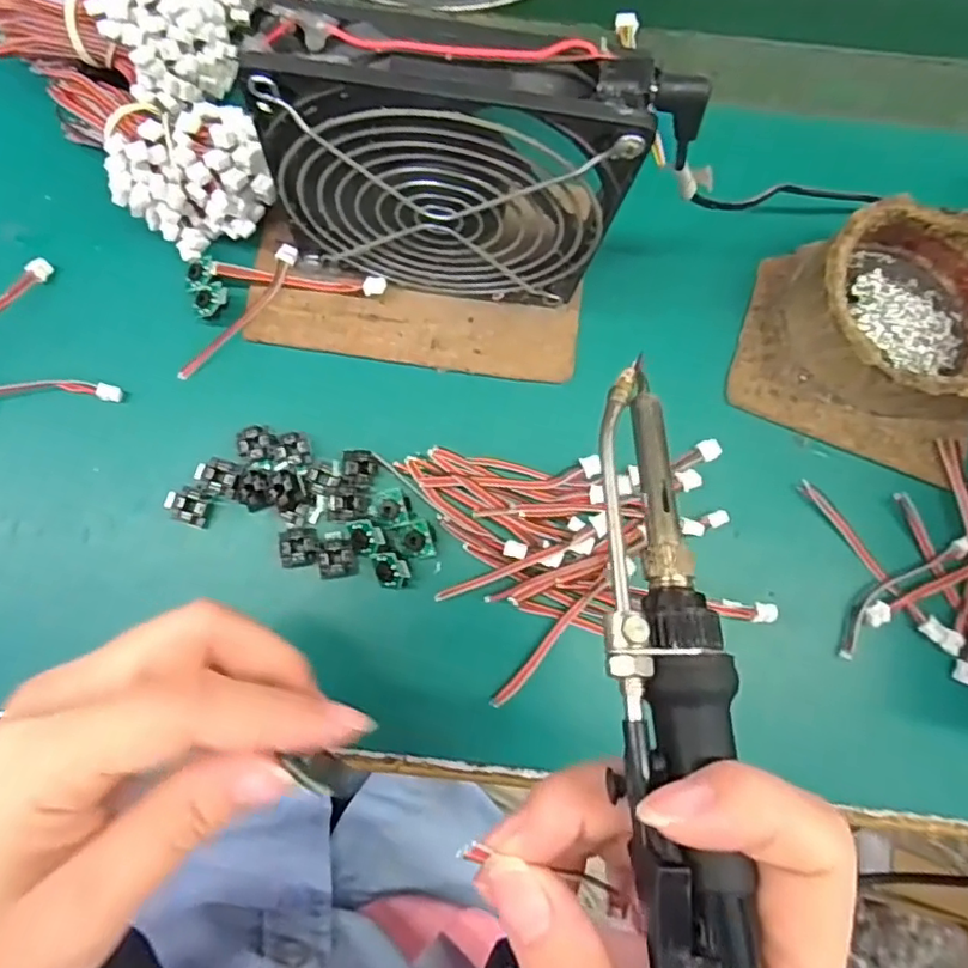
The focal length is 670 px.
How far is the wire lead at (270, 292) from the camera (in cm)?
29.0
